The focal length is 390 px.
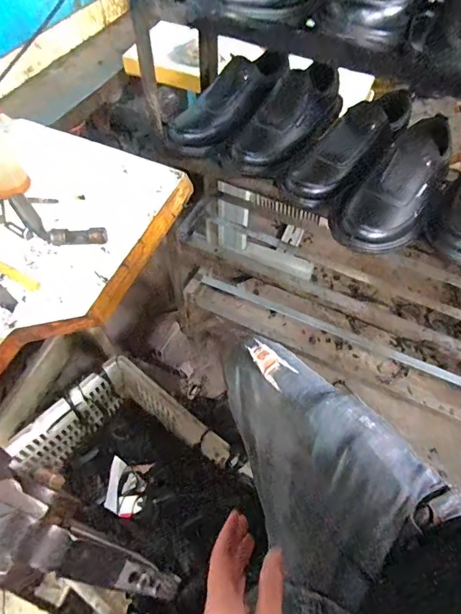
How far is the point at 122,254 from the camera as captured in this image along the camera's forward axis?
0.560 m

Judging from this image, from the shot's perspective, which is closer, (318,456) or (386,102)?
(318,456)

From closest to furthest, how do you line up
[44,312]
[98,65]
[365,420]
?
[44,312]
[365,420]
[98,65]

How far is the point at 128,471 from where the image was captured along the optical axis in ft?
3.203

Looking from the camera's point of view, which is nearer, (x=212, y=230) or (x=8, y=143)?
(x=8, y=143)

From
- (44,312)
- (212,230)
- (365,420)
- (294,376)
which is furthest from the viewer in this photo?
(212,230)

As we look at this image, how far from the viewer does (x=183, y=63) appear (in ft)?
2.883

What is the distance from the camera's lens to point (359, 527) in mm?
487

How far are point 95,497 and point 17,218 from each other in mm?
726

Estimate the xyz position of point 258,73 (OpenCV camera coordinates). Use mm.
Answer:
(47, -403, 680)

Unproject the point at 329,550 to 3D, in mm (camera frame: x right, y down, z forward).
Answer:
(123, 303, 490)

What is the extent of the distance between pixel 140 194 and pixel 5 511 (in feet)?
1.749

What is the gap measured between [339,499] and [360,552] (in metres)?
0.061

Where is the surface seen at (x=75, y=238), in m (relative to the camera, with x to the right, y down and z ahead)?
(-0.221, -0.098, 0.564)

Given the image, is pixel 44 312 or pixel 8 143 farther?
pixel 8 143

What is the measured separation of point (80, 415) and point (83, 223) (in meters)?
0.504

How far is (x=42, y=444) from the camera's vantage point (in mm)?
878

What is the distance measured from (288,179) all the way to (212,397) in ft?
2.696

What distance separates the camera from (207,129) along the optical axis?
0.654 m

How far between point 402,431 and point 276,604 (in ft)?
3.090

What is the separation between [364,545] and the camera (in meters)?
0.475

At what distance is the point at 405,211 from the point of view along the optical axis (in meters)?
0.556

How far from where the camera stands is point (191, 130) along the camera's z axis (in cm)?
65.7
